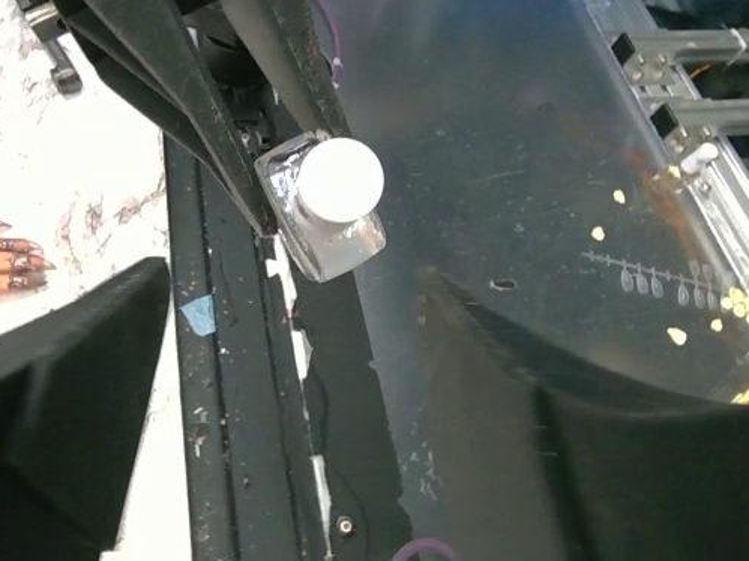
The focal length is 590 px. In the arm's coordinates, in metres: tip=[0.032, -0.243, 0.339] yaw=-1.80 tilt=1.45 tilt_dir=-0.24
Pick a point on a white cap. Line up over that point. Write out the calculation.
White cap: pixel (342, 174)
Going straight down, the gripper lands at: (286, 282)
Gap right in the picture: about 0.006 m
Gap up in the picture: about -0.002 m
Picture right, in the arm's axes = (cos(yaw), sin(yaw)) = (cos(-1.80), sin(-1.80)) = (-0.227, -0.974)
Picture up, in the arm's axes = (-sin(yaw), cos(yaw)) = (0.974, -0.227)
Move = gap right * picture right + gap up * picture up = 0.006 * (-0.227, -0.974) + (-0.002) * (0.974, -0.227) = (-0.003, -0.005) m
Target = tip + move = (0.032, -0.243) + (-0.003, -0.005) = (0.029, -0.248) m
Length of the move = sqrt((-0.003)^2 + (-0.005)^2) = 0.006 m
Lined up already (within 0.02 m)? 0.006 < 0.02, so yes
